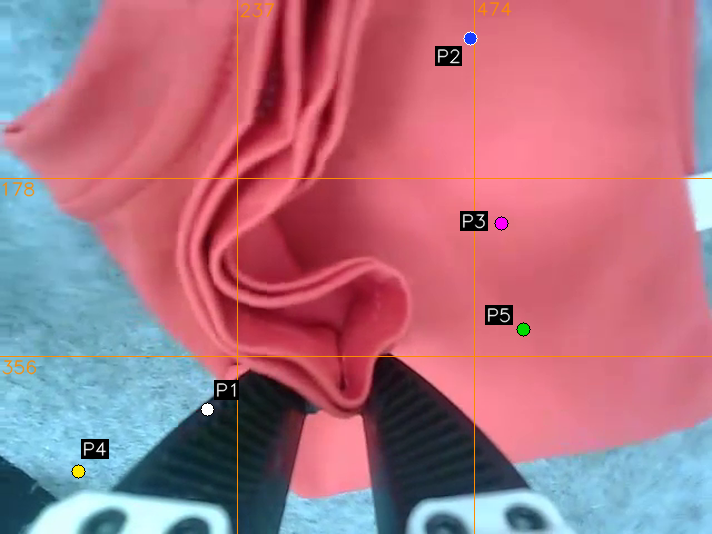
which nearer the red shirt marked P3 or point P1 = point P1
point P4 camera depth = 21.9 cm
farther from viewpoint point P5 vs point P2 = point P5
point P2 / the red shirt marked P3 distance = 4.5 cm
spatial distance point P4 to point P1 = 16.5 cm
